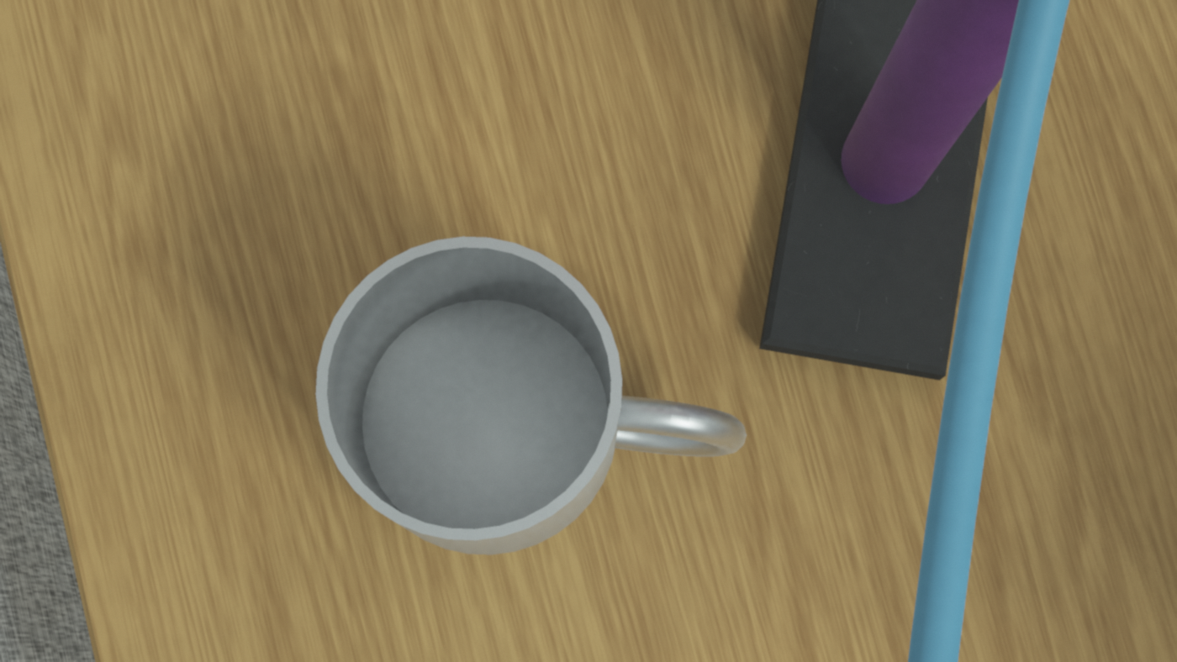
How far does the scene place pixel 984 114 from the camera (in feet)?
2.085

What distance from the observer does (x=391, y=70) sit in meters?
0.652

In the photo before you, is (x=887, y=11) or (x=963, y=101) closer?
(x=963, y=101)

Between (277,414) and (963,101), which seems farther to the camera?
(277,414)

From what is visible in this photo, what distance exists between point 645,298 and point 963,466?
0.258 meters

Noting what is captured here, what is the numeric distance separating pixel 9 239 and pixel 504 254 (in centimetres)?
18.3

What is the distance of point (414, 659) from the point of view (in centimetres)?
62.3

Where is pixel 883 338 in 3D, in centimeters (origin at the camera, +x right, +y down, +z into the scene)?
(9.0, 0.2, 62.3)

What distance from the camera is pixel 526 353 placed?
634 millimetres

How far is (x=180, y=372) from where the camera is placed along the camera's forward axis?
637mm

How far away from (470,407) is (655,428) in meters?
0.093

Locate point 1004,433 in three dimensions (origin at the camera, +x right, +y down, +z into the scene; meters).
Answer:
(0.130, 0.032, 0.634)

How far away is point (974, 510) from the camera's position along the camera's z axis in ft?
1.283

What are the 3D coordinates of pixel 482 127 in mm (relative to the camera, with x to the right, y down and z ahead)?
(-34, -65, 649)

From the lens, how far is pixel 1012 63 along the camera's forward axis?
392 mm

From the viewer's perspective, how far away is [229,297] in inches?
25.22

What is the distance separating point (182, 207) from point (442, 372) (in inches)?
3.89

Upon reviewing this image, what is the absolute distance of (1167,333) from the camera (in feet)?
2.095

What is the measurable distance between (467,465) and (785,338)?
0.106m

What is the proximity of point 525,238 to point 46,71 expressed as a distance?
16.3 centimetres
